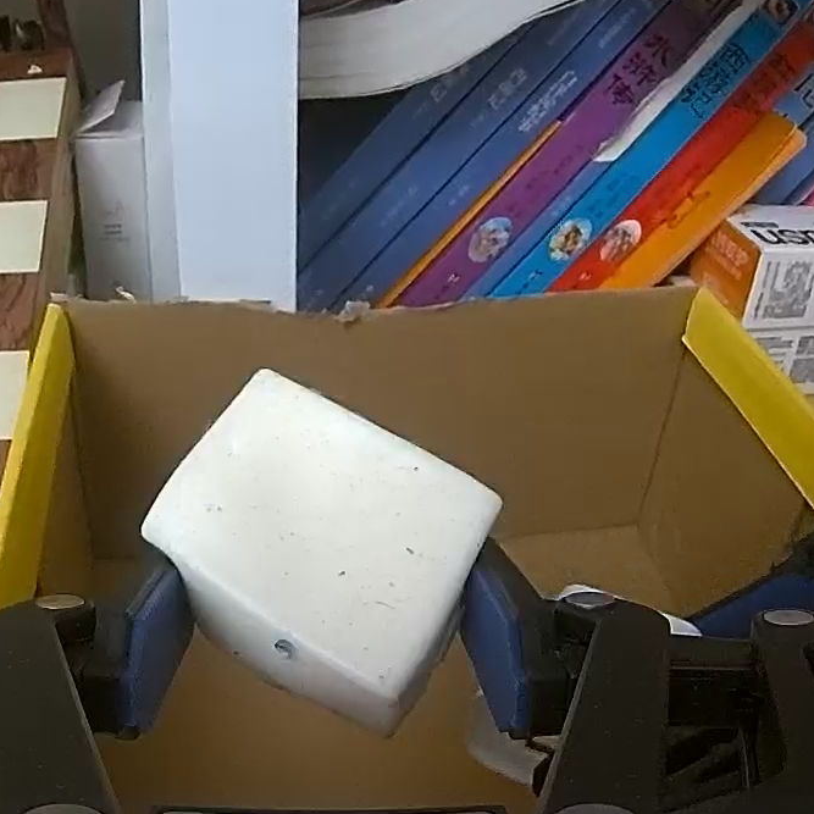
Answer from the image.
(1) Starting from the middle of the photo, should the arm slide left or right to touch the cardboard box seen at (x=644, y=486)?
Solution: Right.
(2) If the cardboard box seen at (x=644, y=486) were nudged away from the picture's centre line, which way would it travel, left or right?
Solution: Right.
